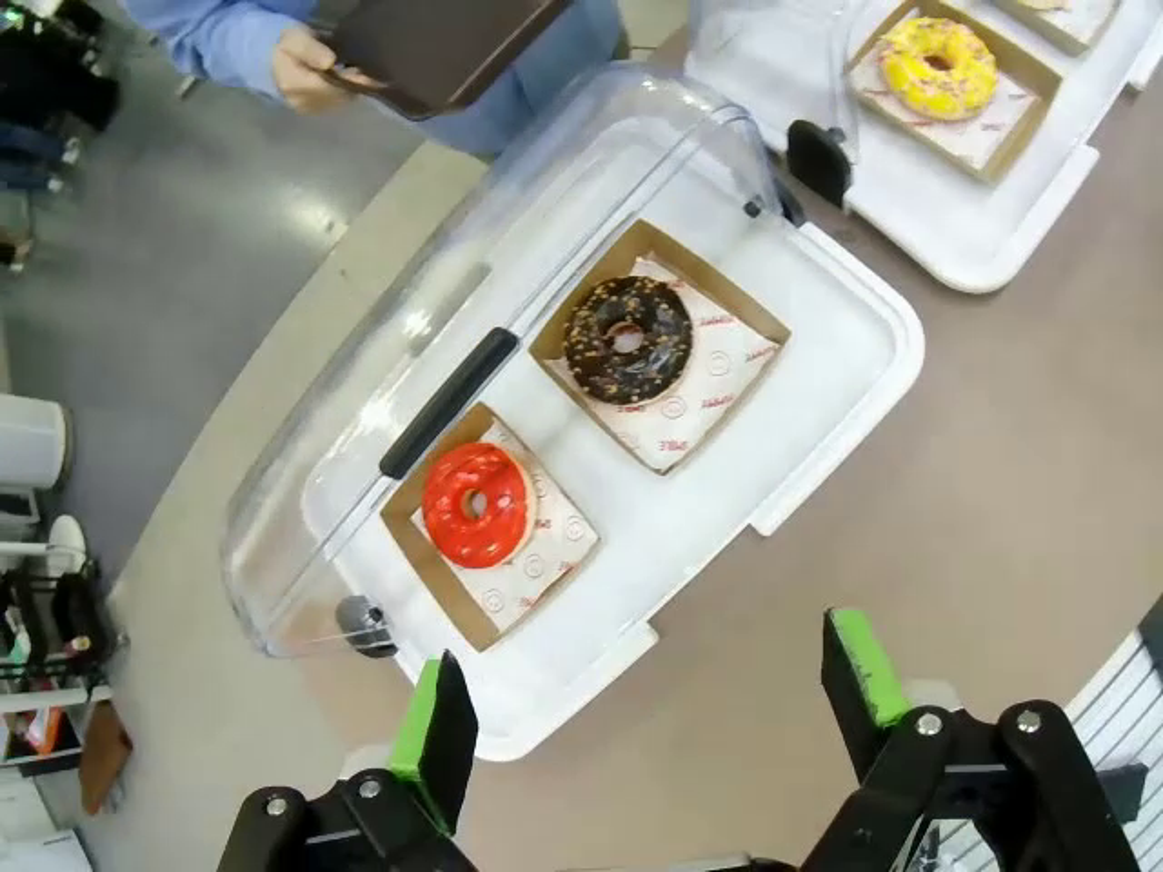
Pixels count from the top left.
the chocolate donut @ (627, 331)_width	8.8cm.
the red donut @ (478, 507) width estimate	9.0cm.
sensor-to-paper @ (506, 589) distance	49.4cm.
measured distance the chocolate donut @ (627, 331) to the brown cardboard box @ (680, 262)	6.7cm.
